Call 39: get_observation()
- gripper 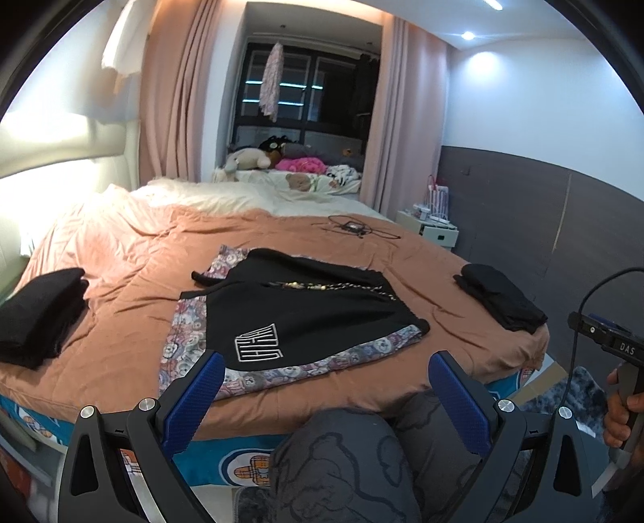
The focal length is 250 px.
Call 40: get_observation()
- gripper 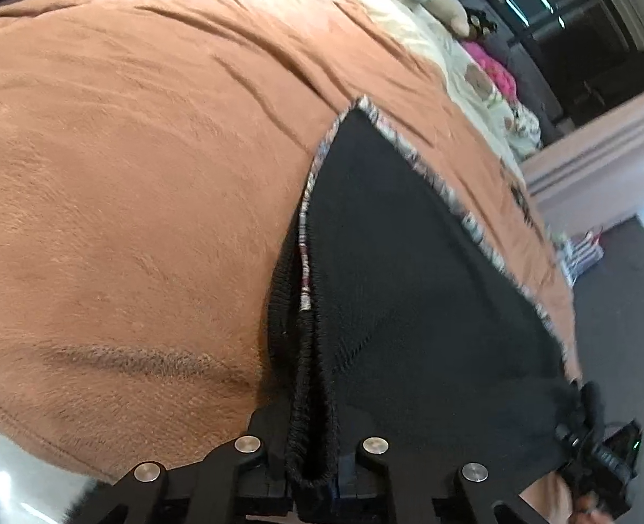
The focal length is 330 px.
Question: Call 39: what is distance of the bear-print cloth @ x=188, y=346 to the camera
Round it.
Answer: 0.36 m

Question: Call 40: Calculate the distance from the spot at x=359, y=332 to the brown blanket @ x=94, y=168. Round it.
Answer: 0.14 m

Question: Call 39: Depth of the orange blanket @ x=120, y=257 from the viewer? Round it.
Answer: 0.60 m

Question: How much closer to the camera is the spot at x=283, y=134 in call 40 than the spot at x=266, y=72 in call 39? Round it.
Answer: 1.33 m

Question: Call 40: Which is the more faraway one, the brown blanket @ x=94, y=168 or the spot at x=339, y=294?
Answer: the spot at x=339, y=294

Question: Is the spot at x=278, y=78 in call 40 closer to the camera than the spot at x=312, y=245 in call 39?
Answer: yes

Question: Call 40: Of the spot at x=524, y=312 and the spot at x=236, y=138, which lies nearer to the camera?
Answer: the spot at x=236, y=138

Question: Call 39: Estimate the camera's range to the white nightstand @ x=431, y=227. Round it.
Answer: 1.72 m

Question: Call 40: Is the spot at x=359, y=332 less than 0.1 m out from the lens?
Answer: no

